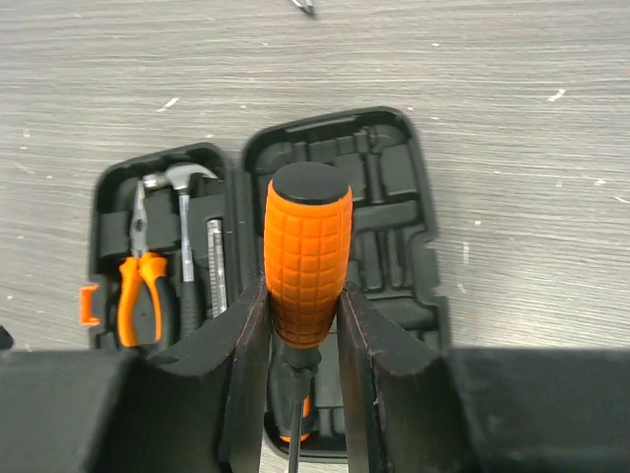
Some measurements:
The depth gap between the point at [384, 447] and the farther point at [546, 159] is 224 millimetres.
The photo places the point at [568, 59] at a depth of 289 millimetres.
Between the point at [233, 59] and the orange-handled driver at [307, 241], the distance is 322 millimetres.
